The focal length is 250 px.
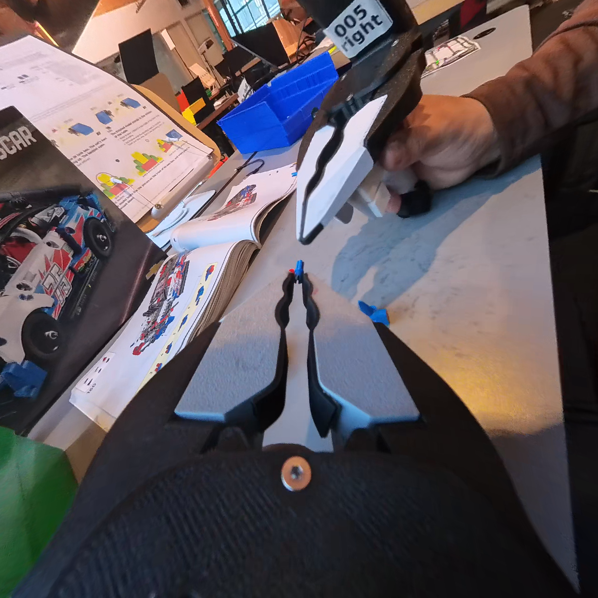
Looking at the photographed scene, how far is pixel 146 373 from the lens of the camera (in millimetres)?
269

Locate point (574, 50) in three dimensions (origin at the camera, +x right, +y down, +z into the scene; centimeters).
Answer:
(20.8, -18.7, 18.9)

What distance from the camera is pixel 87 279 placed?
364 mm

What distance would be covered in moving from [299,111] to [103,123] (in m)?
0.40

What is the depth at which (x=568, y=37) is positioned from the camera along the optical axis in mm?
193

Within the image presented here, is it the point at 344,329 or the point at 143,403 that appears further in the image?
the point at 344,329

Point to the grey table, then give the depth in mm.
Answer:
(453, 291), 185 mm

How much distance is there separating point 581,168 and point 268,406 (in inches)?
37.81

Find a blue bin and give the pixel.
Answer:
[278, 113]

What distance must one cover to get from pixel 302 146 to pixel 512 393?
222 mm

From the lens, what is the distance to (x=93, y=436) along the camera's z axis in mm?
266

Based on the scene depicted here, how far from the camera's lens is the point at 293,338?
0.741ft

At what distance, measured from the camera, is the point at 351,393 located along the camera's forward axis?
2.74 inches

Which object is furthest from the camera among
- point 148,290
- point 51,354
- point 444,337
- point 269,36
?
point 269,36

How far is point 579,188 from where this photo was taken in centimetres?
64.6

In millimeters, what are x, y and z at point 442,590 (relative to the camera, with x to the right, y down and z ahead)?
(21, 43, 37)

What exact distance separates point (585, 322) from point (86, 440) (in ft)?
1.52

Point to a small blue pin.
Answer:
(299,267)

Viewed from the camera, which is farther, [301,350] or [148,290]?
[148,290]

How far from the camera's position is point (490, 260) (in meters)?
0.19
